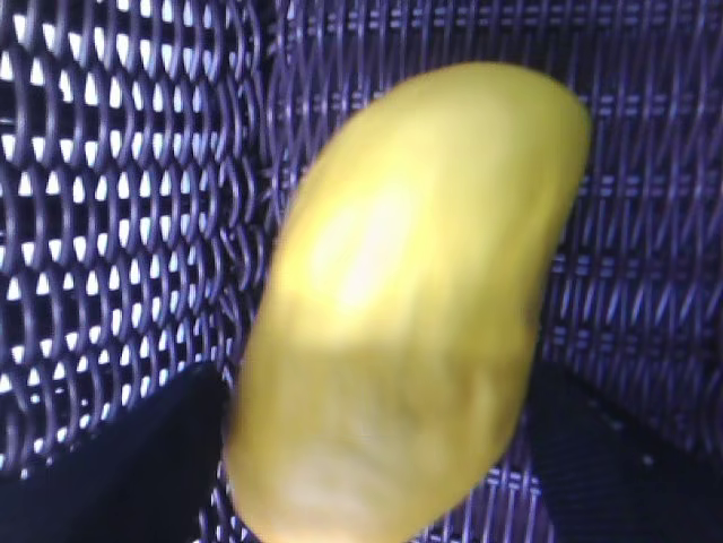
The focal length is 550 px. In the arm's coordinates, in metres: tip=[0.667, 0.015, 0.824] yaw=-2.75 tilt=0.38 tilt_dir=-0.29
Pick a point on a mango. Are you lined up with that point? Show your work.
Mango: pixel (407, 306)
Going straight down, the gripper lands at: (375, 406)
Offset right in the picture ≈ 0.010 m
Offset up in the picture ≈ 0.025 m
Picture right, in the arm's axes = (cos(yaw), sin(yaw)) = (cos(-2.75), sin(-2.75)) = (-0.924, -0.382)
Picture up, in the arm's axes = (-sin(yaw), cos(yaw)) = (0.382, -0.924)
Move = offset right · picture right + offset up · picture up = 0.010 · (-0.924, -0.382) + 0.025 · (0.382, -0.924) = (0.000, -0.027) m
New position = tip + move = (0.667, 0.015) + (0.000, -0.027) = (0.667, -0.012) m
Length of the move = √(0.000² + (-0.027)²) = 0.027 m
Lined up (within 0.02 m)? 0.027 ≥ 0.02, so no
